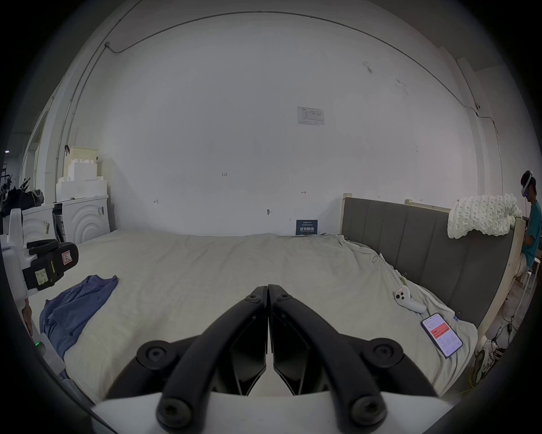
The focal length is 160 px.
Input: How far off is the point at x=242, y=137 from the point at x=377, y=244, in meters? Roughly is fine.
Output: 1.15 metres
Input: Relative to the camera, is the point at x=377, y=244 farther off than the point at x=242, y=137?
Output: No
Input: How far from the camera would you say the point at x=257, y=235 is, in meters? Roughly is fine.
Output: 1.19 metres
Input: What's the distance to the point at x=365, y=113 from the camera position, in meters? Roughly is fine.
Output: 1.11 metres
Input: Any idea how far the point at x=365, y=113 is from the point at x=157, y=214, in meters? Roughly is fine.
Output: 2.09 metres
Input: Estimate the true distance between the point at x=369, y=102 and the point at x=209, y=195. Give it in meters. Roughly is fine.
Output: 1.71 metres
